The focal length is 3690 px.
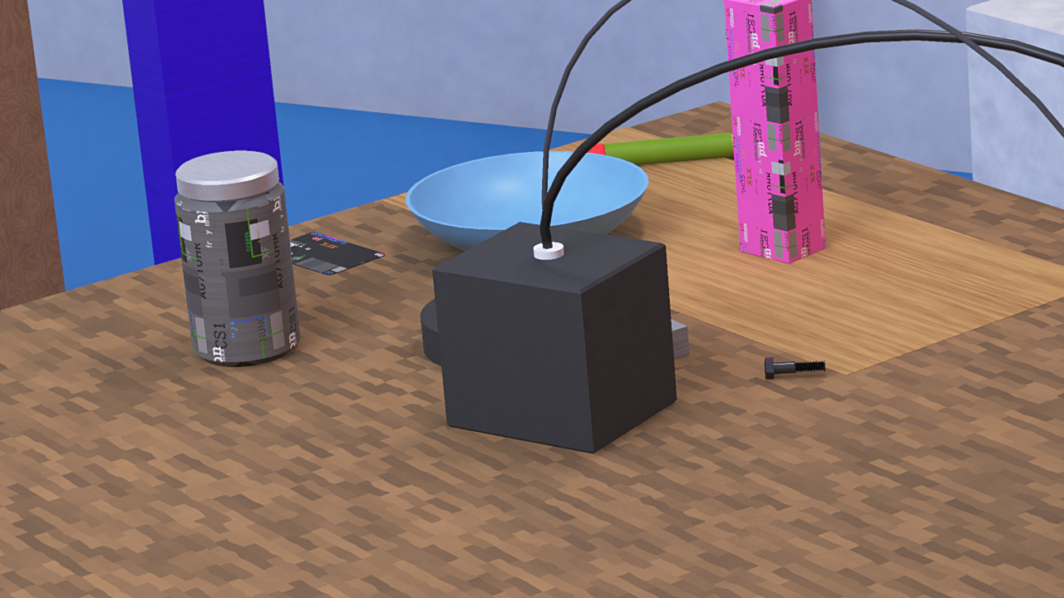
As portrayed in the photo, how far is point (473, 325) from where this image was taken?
230.8cm

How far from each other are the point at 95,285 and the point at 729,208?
466 mm

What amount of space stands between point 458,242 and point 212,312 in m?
0.224

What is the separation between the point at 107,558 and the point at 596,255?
1.189 feet

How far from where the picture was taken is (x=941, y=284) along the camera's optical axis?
2522 mm

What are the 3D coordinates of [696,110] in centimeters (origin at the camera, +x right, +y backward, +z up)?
(13.1, -294.7, 15.1)

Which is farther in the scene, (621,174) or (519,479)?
(621,174)

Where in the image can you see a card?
(328, 253)

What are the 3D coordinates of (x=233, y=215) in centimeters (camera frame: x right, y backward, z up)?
(-19.7, -243.9, 5.5)

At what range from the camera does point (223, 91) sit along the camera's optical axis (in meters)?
4.138

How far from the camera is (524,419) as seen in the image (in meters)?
2.308

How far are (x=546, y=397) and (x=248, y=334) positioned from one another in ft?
0.878

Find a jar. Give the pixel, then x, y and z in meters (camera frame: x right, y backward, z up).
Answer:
(236, 258), at (-0.196, -2.450, 0.027)

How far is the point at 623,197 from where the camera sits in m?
2.686

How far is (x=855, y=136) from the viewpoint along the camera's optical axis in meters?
5.400

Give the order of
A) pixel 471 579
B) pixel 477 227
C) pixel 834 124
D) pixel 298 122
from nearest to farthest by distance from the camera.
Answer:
1. pixel 471 579
2. pixel 477 227
3. pixel 834 124
4. pixel 298 122

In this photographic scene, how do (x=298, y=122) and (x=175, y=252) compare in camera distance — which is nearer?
(x=175, y=252)

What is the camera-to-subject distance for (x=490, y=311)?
7.531 ft

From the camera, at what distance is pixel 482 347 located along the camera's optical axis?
2309mm
